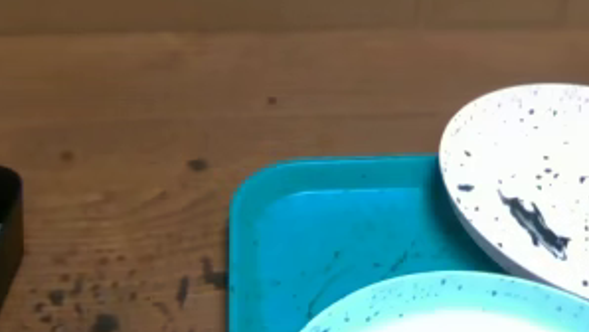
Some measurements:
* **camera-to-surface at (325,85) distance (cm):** 51.9
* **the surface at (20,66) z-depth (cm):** 54.3
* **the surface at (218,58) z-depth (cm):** 55.9
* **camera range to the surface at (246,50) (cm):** 57.1
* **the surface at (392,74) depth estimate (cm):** 53.7
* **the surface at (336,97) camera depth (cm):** 50.3
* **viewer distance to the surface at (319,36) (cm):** 59.8
